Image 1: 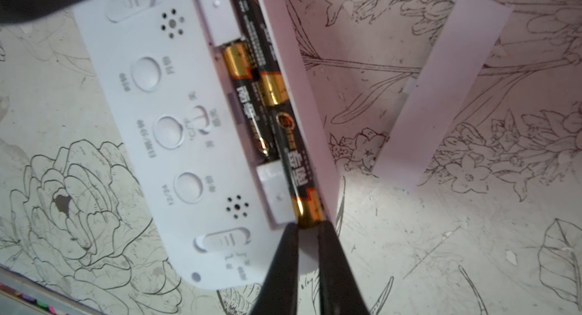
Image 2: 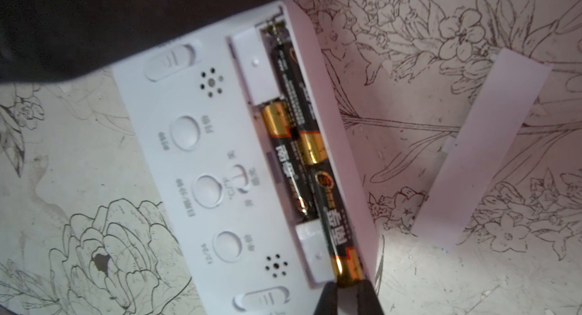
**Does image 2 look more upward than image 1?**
Yes

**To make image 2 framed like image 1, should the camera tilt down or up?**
Down

